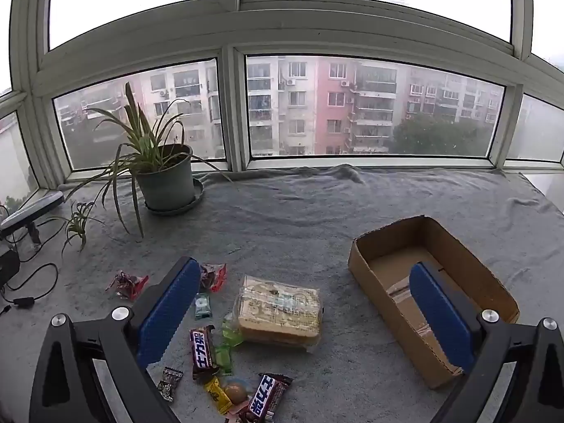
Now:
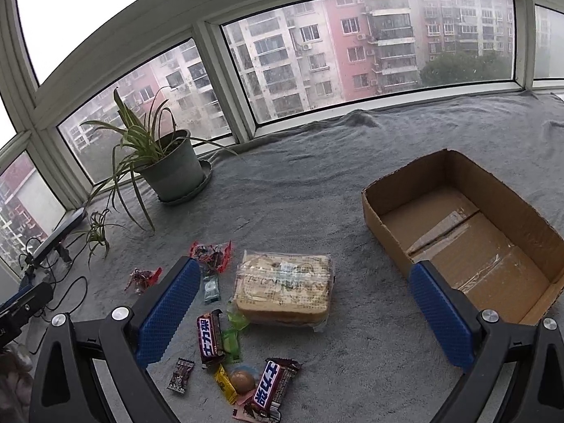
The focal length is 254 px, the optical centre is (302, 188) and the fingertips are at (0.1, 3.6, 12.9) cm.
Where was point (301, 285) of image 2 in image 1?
[297, 312]
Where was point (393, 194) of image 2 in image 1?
[376, 245]
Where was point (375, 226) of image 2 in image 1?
[361, 270]
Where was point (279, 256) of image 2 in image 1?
[277, 285]
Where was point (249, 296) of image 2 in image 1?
[253, 317]
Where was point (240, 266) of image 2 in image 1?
[242, 289]
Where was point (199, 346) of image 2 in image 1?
[191, 357]
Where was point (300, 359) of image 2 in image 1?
[290, 375]
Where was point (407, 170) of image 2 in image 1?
[391, 228]
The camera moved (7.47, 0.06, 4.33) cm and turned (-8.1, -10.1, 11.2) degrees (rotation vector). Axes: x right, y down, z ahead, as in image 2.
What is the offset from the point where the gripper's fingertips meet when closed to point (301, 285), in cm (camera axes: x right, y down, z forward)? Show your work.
In image 1: (297, 312)
Lens distortion: small
Corrected for the turn = (297, 312) rotated by (8.1, 10.1, -11.2) degrees = (361, 267)
Disparity in x = 361 − 301 = 60 px
Pixels from centre = 361 − 302 = 59 px
Depth = (focal length × move right − pixels from centre × move ahead) ÷ disparity = (254 × 7.47 − 59 × 4.33) ÷ 60 = (1897.38 − 255.47) ÷ 60 = 1641.91 ÷ 60 = 27.4 cm
Right of the camera ≈ -0.1 cm
Down from the camera ≈ 10.9 cm
Offset = (right, down, depth) − fingertips = (-0.1, 10.9, 27.4) − (0.1, 3.6, 12.9) = (-0.2, 7.3, 14.5) cm
Between the fingers? no
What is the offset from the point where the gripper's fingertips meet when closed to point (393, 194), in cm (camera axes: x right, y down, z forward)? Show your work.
In image 1: (376, 245)
Lens distortion: small
Corrected for the turn = (376, 245) rotated by (8.1, 10.1, -11.2) degrees = (433, 190)
Disparity in x = 433 − 393 = 40 px
Pixels from centre = 433 − 302 = 131 px
Depth = (focal length × move right − pixels from centre × move ahead) ÷ disparity = (254 × 7.47 − 131 × 4.33) ÷ 40 = (1897.38 − 567.23) ÷ 40 = 1330.15 ÷ 40 = 33.3 cm
Right of the camera ≈ 12.4 cm
Down from the camera ≈ 0.8 cm
Offset = (right, down, depth) − fingertips = (12.4, 0.8, 33.3) − (0.1, 3.6, 12.9) = (12.3, -2.8, 20.4) cm
Between the fingers? no
